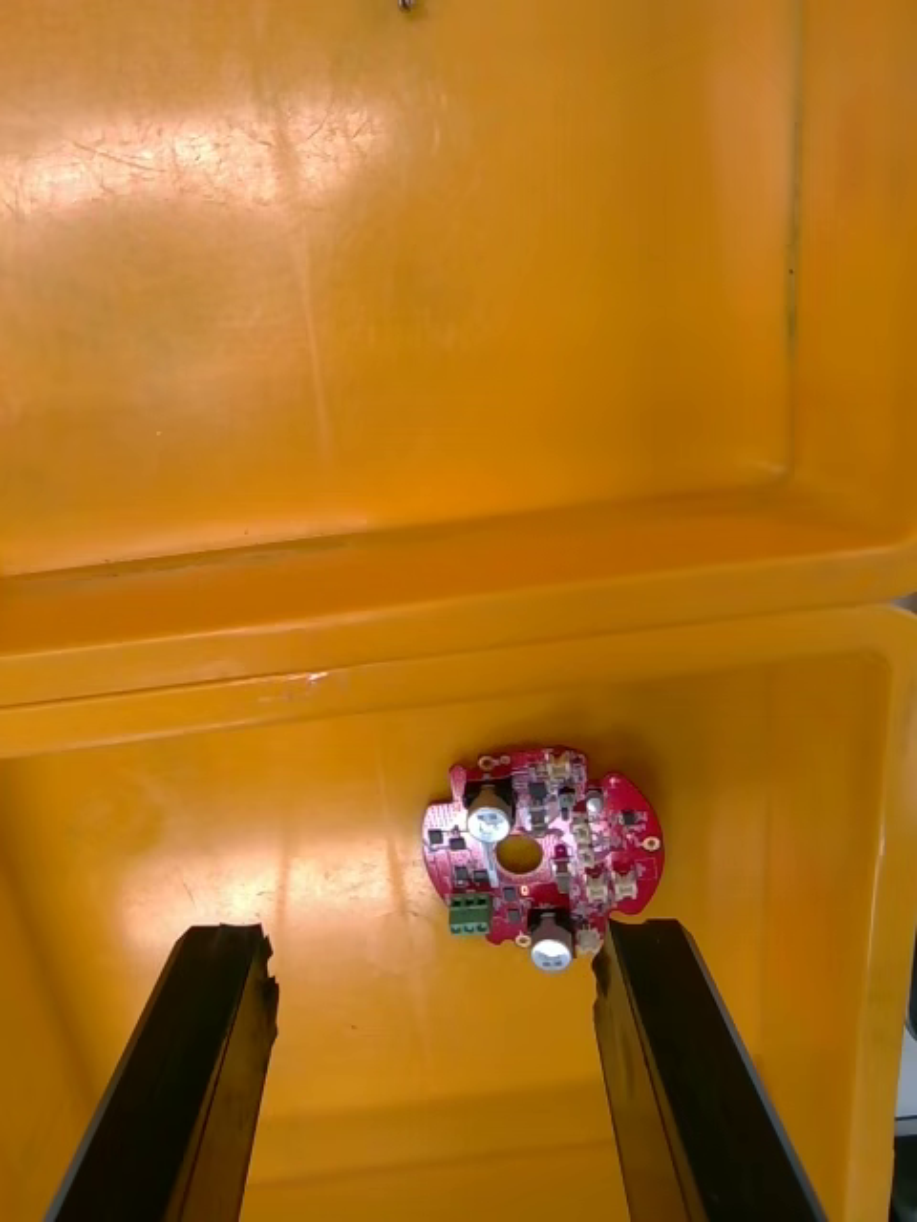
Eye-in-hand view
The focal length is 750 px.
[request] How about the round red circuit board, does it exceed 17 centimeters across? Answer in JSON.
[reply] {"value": false}
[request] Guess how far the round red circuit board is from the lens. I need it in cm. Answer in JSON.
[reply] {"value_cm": 28.3}
